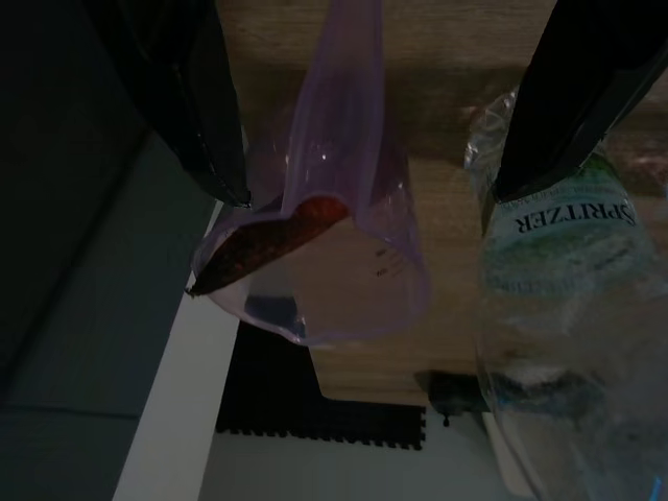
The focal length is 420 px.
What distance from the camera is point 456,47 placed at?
186 mm

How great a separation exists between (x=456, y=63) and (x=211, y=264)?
5.71 inches

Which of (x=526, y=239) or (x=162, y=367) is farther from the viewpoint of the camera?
(x=162, y=367)

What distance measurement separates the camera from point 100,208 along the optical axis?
13.31 inches

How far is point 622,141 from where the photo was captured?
215 mm

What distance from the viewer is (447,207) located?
0.265 meters

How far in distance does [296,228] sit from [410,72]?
0.092 meters

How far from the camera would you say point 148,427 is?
299mm

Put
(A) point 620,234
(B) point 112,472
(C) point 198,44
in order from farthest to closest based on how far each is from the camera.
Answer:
(B) point 112,472 > (A) point 620,234 > (C) point 198,44

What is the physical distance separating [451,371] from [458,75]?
360 mm

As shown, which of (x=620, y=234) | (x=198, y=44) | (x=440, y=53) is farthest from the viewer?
(x=440, y=53)

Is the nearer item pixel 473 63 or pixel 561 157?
pixel 561 157

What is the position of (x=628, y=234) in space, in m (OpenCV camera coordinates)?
(0.098, -0.008, 0.136)

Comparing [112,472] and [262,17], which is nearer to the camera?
[262,17]

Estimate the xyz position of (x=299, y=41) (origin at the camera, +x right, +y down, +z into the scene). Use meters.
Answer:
(-0.016, -0.100, 0.190)

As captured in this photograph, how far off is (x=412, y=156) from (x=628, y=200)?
11.3cm

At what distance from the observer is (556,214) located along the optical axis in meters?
0.145

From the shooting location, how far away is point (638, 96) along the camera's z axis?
0.066 m

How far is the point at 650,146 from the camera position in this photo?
0.702 feet

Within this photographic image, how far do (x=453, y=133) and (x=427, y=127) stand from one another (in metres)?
0.014

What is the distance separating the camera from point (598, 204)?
0.468ft

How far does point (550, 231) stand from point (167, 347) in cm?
28.3

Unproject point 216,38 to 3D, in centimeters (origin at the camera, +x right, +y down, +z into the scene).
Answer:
(-2.1, -4.1, 7.6)
